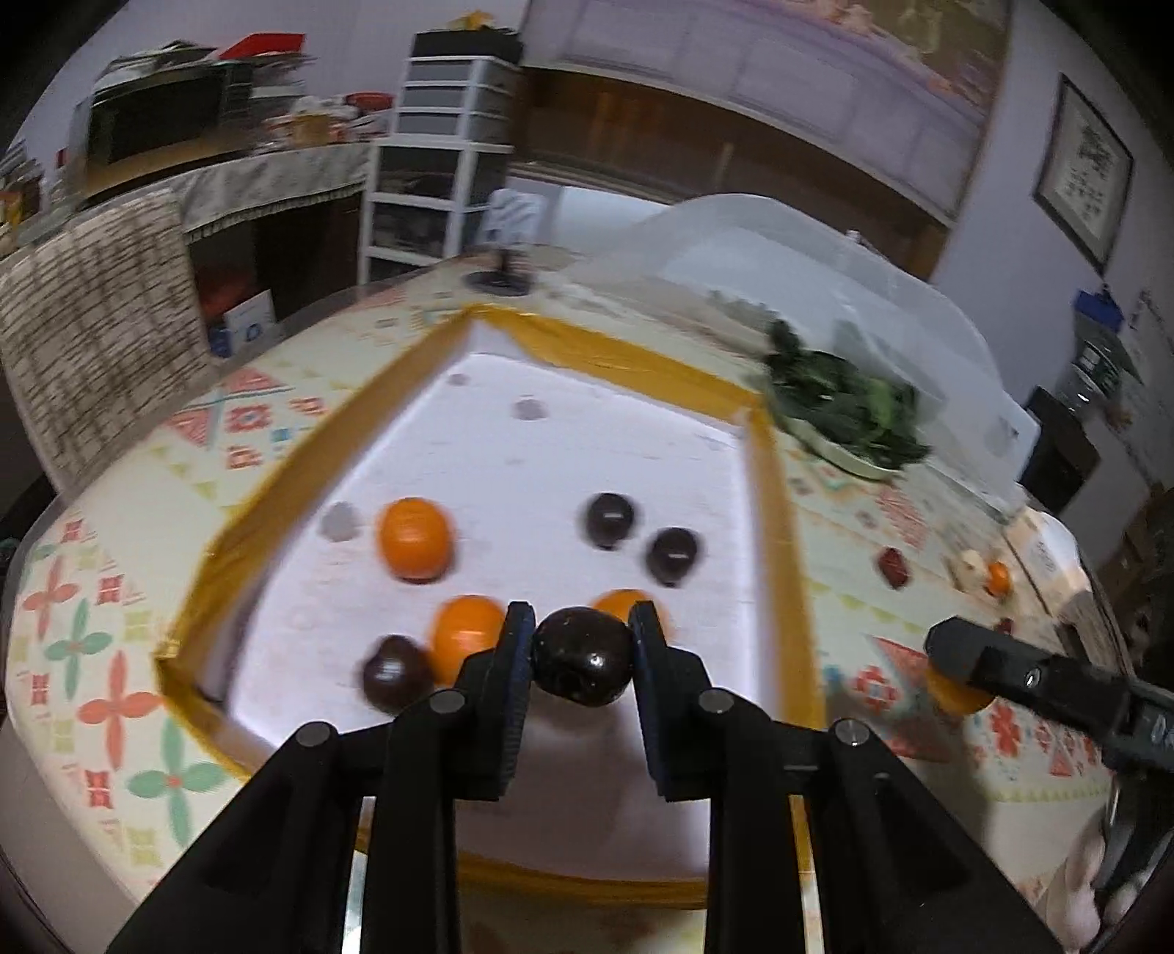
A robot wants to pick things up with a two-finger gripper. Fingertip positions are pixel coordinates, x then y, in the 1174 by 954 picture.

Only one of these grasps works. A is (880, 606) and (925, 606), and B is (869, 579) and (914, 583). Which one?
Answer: B

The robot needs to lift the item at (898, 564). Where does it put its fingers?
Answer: [[873, 539], [908, 608]]

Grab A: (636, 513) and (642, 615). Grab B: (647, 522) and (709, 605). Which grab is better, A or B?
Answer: B

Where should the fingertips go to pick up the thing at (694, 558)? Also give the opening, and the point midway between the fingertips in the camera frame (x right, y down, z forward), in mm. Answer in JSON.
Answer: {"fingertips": [[652, 524], [692, 609]], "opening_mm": 54, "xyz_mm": [45, 34, 225]}

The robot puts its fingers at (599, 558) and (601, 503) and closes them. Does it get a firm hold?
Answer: Yes

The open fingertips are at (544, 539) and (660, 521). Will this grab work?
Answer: Yes

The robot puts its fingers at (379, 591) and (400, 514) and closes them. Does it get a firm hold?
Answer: Yes

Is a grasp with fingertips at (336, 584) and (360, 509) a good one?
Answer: No

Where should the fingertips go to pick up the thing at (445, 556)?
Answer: [[355, 556], [475, 553]]

